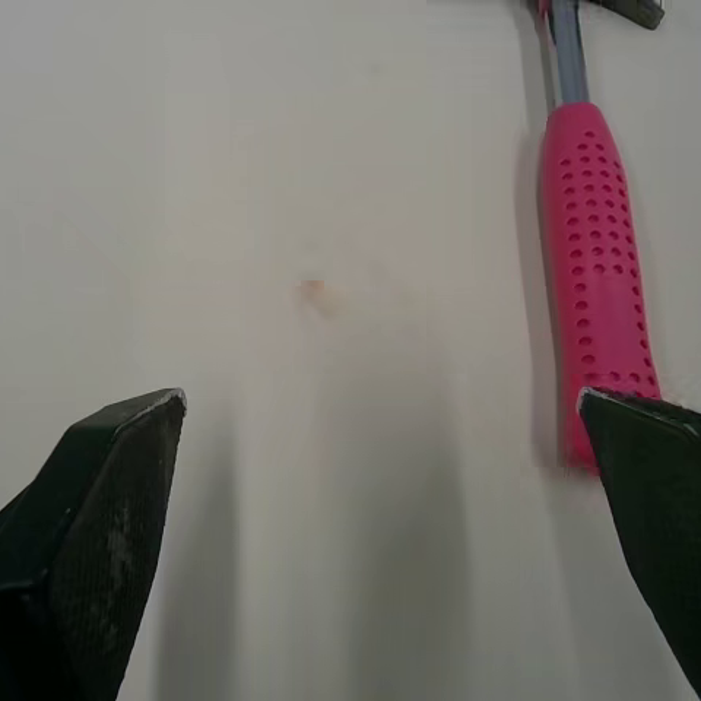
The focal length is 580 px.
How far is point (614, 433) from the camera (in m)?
0.090
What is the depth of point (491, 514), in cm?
13.0
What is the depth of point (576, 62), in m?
0.172
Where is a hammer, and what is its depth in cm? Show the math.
Position in the image: (598, 295)
Edges: (546, 237), (633, 229)
Apparent size = √((633 - 546)² + (237 - 229)²) = 87 px
Real size ≈ 2.1 cm
Depth = focal length × real size / apparent size = 580 × 2.1 / 87 = 14.0 cm
